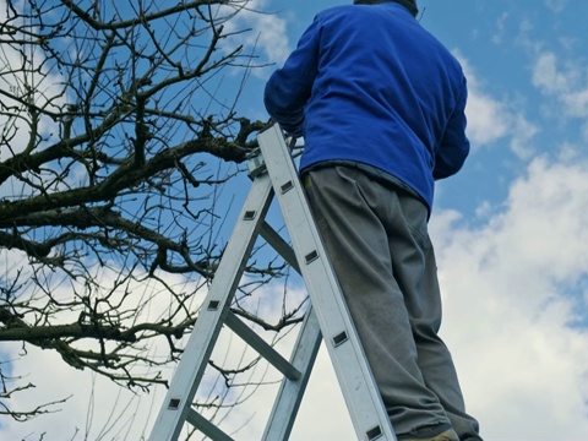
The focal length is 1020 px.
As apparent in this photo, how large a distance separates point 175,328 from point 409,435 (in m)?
4.65

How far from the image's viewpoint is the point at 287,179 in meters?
3.29

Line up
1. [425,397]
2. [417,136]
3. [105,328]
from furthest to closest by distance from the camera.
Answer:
1. [105,328]
2. [417,136]
3. [425,397]

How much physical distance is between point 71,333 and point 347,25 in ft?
13.7

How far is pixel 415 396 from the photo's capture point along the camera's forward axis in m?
2.85

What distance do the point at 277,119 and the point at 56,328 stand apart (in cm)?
395

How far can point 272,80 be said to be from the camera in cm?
362

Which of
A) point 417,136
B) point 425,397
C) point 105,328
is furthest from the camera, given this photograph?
point 105,328

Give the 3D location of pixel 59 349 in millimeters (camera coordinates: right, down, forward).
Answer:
(-1761, 971, 7675)

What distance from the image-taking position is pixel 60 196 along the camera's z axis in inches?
285

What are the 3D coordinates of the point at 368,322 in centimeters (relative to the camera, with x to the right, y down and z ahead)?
(22, 30, 296)

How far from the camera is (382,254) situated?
3099 millimetres

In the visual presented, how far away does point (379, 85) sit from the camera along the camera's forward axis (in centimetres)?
338

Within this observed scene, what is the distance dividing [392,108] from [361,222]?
0.47 metres

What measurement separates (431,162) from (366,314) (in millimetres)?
844

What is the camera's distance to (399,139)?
331cm

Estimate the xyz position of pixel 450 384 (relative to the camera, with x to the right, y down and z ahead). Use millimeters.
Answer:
(493, 516, 3205)

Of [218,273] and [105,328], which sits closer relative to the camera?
[218,273]

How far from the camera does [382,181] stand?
3.21 m

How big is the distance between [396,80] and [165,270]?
4384 mm

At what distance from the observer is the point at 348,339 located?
286 centimetres

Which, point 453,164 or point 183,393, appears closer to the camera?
point 183,393
